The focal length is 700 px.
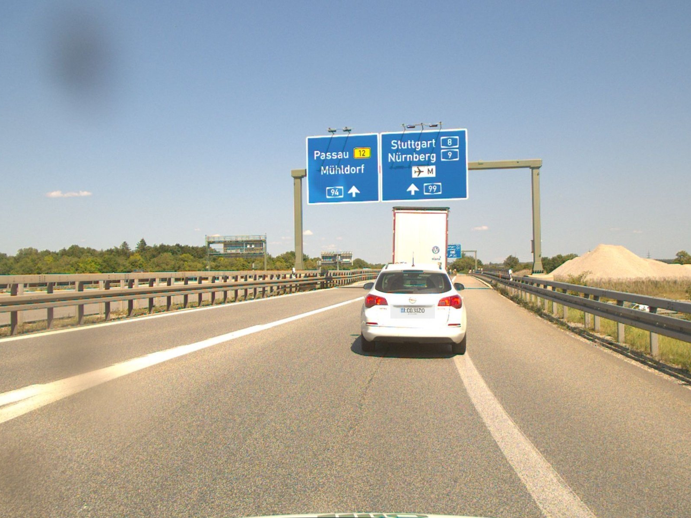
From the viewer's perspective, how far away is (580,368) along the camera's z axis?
413 inches

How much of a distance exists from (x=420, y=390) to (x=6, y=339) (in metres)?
9.71

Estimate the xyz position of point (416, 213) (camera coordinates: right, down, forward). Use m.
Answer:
(3.32, -2.01, 32.37)

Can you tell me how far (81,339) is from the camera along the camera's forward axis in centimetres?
1341

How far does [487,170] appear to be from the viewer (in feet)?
138

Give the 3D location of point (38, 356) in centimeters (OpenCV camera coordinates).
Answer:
(-482, 146, 1090)

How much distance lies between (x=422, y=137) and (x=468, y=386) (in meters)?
35.1

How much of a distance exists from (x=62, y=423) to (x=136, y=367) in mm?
3442

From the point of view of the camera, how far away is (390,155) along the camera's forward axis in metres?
43.0

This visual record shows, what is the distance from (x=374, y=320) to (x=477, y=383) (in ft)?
7.00

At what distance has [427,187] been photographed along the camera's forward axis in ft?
140

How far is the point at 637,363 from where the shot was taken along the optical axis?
11525mm

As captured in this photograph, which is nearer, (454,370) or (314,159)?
(454,370)

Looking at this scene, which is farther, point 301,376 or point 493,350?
point 493,350

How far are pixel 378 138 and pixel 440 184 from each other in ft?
15.6

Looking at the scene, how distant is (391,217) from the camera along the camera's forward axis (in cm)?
3198

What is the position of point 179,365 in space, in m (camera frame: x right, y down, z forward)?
(-2.37, 1.45, 9.93)

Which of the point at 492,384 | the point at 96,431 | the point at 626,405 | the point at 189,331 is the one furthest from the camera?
the point at 189,331

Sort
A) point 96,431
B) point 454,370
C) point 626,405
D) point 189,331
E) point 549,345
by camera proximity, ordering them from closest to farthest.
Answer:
point 96,431
point 626,405
point 454,370
point 549,345
point 189,331

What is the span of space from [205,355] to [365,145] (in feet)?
109

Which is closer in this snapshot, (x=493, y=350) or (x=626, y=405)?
(x=626, y=405)

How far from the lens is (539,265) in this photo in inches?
1641

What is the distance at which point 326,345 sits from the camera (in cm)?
1286
